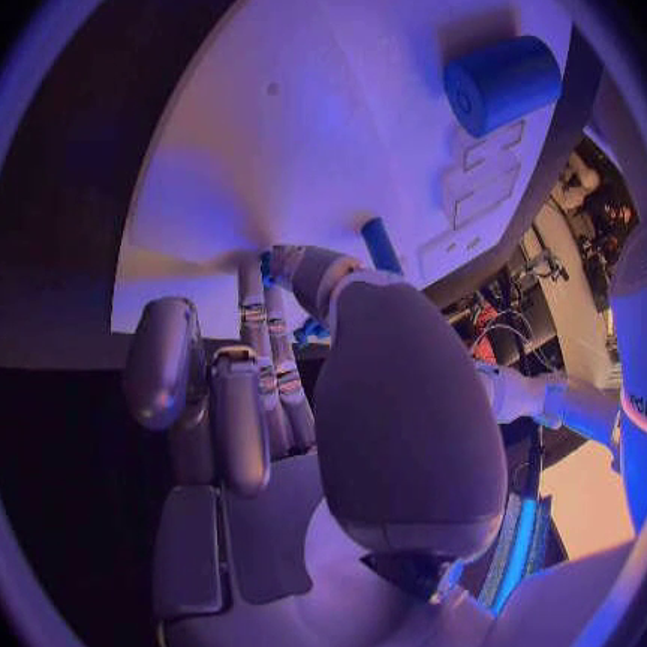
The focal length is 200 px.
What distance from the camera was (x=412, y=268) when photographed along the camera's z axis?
0.808 ft

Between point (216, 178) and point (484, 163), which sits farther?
point (484, 163)

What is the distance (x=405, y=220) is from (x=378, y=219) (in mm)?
40

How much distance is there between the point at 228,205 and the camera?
0.088 m

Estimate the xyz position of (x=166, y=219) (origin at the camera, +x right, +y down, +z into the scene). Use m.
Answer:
(-0.075, -0.041, 0.076)

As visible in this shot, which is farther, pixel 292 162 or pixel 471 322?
pixel 471 322

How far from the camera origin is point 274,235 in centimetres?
11.9

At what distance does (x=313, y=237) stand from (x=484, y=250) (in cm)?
34.5

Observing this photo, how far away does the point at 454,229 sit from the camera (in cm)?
15.2

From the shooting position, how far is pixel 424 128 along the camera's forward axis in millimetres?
86

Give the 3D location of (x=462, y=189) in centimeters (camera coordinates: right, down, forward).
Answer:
(10.4, -8.3, 12.0)

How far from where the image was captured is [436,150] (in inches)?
3.99

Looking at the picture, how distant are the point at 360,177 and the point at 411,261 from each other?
0.147m

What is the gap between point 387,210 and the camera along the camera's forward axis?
0.138 metres

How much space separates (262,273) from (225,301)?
0.054m

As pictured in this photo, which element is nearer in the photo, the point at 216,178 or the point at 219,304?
the point at 216,178

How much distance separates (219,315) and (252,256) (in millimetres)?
74

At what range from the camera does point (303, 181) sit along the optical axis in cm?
9.6

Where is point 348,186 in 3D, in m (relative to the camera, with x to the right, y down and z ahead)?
(0.014, -0.065, 0.108)

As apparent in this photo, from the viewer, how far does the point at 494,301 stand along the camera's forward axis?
0.590 m

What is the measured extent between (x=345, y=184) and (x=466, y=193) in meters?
0.098

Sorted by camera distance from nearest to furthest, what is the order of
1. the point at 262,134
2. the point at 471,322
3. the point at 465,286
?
the point at 262,134
the point at 465,286
the point at 471,322

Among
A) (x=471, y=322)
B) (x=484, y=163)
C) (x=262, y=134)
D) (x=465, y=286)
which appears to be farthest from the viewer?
(x=471, y=322)
